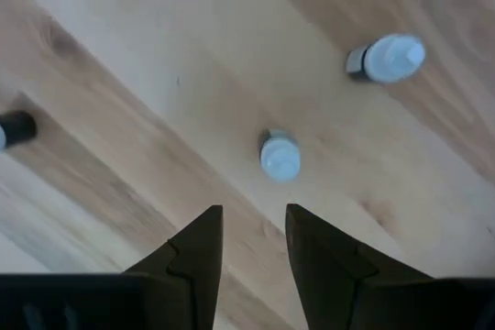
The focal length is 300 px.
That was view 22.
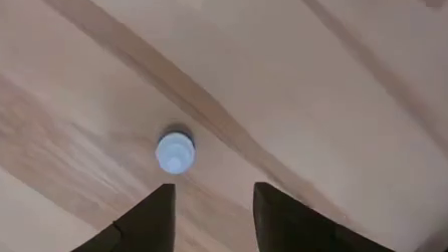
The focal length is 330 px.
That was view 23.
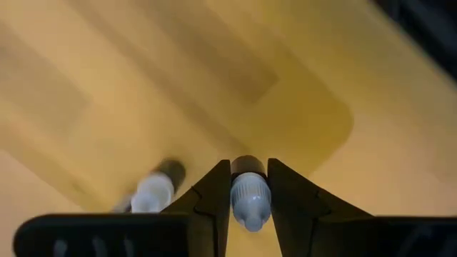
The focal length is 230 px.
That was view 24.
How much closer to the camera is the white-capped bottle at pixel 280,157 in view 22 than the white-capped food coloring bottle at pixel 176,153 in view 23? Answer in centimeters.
2.5 cm.
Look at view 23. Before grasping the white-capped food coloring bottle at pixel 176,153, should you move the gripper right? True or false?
False.
